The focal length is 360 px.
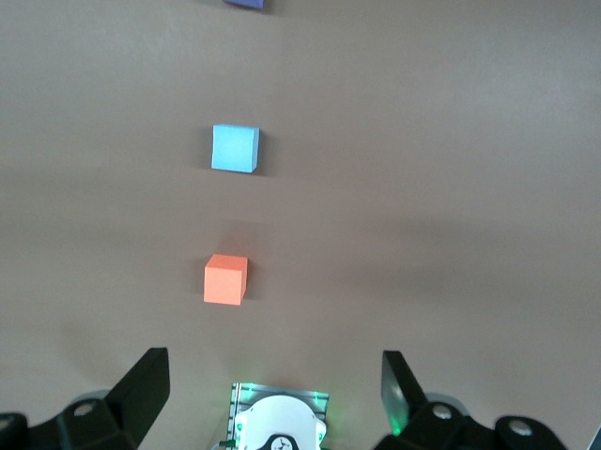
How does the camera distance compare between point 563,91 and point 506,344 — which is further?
point 506,344

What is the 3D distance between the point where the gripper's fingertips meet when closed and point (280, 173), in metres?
0.46

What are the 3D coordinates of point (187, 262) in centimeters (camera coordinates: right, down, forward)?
(-20.5, 6.5, 64.4)

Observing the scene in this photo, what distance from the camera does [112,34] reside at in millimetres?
536

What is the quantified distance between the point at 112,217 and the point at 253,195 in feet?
0.81

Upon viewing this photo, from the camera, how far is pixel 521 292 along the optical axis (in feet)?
2.15

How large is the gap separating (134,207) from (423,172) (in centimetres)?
48.6

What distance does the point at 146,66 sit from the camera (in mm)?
548

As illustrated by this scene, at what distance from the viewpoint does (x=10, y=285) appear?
0.66 m

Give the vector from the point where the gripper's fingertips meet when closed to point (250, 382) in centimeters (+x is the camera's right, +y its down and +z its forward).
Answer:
(-9.4, 25.2, 55.5)

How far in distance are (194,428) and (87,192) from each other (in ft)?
1.71

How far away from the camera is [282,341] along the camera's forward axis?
69.0 cm

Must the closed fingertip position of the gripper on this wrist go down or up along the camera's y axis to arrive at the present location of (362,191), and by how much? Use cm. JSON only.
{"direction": "up", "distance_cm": 11.8}

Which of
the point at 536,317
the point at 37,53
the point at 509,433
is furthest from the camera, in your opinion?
the point at 536,317

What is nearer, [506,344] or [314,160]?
[314,160]

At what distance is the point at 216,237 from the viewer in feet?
2.07

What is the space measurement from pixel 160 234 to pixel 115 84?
0.25 meters

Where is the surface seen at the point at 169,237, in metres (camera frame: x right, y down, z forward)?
(-0.232, 0.019, 0.630)

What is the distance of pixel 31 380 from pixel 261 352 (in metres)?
0.47

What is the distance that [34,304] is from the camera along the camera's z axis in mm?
668

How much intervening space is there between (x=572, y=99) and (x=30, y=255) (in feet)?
3.08

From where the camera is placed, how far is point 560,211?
0.61m

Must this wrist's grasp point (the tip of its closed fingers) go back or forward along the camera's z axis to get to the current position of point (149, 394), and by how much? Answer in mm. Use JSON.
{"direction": "back", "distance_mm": 32}

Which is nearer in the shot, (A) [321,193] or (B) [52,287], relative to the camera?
(A) [321,193]

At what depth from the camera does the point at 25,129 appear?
57.6cm

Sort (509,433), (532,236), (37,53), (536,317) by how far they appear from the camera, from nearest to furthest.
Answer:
(509,433) → (37,53) → (532,236) → (536,317)

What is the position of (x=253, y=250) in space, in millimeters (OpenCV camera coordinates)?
(-87, 43, 636)
